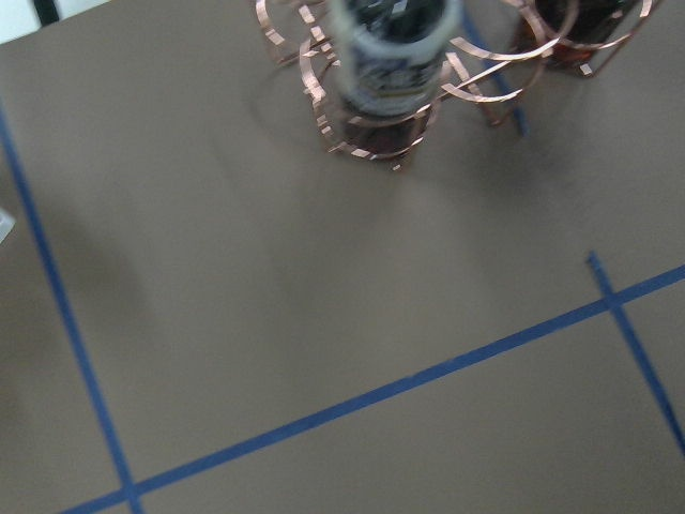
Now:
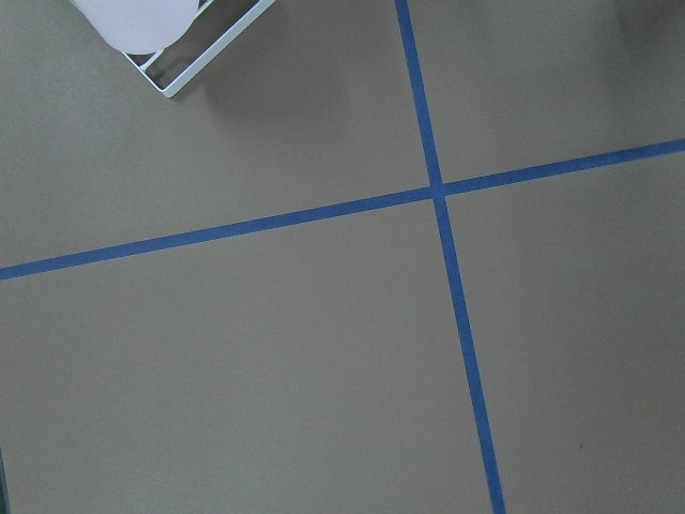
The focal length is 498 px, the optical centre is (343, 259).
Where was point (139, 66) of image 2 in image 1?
out of view
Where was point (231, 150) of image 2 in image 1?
out of view
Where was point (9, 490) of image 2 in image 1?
out of view
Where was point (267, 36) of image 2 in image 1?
out of view
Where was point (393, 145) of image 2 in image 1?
[78, 448]
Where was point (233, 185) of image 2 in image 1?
out of view
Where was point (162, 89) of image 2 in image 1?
out of view
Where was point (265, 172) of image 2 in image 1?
out of view
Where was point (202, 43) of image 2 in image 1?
out of view
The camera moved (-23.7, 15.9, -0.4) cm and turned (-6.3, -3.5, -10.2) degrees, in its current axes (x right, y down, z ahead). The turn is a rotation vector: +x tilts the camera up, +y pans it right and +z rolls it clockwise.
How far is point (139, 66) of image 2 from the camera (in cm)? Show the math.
Same point in image 1: out of view, so can't triangulate
Depth by eye ≈ 40.8 cm
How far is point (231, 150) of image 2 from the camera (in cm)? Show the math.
Same point in image 1: out of view, so can't triangulate
Depth by eye ≈ 41.3 cm
